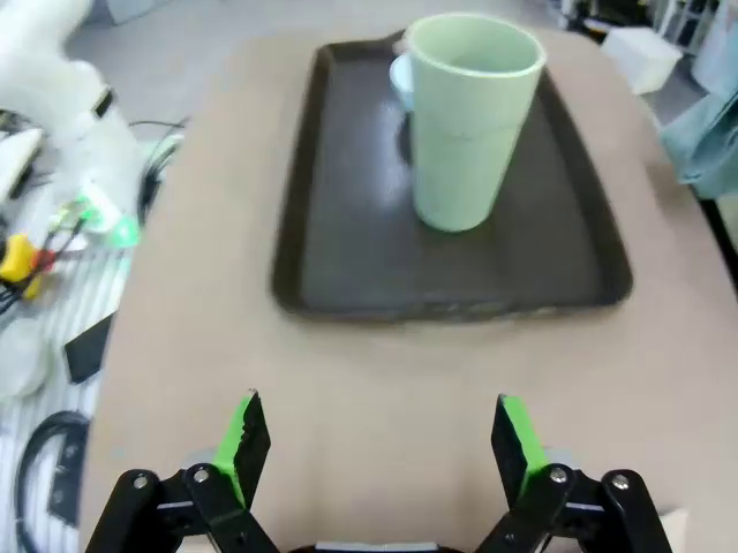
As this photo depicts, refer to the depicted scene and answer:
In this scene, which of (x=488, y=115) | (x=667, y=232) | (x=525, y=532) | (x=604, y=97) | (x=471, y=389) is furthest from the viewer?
(x=604, y=97)

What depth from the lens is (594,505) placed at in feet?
0.265

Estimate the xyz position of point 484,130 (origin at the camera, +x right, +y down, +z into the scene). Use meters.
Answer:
(0.069, -0.098, 0.239)

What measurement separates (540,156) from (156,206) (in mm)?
400

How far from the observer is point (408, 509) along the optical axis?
0.247 metres

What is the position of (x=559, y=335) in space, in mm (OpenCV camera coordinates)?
(144, 36, 299)

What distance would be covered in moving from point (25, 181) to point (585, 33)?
2.876m

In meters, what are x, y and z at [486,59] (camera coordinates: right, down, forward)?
(0.082, -0.168, 0.265)

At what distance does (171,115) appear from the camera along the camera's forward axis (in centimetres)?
184.4

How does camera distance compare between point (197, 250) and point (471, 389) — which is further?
point (197, 250)

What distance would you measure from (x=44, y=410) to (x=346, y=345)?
0.461 m

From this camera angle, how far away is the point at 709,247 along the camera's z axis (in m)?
0.328

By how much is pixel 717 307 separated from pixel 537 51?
0.942 feet

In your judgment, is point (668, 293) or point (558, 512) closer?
point (558, 512)

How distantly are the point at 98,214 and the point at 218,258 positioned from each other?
0.339 metres

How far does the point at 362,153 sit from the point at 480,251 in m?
0.156

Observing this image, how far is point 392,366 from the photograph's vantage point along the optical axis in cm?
29.7

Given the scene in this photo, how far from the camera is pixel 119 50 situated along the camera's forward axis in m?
2.438

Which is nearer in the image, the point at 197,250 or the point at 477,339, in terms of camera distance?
the point at 477,339

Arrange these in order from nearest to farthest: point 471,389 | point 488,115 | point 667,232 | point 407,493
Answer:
point 488,115
point 407,493
point 471,389
point 667,232

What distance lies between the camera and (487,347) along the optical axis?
0.299m

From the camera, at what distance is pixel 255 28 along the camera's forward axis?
2262mm

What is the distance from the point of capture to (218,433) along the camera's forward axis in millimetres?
278
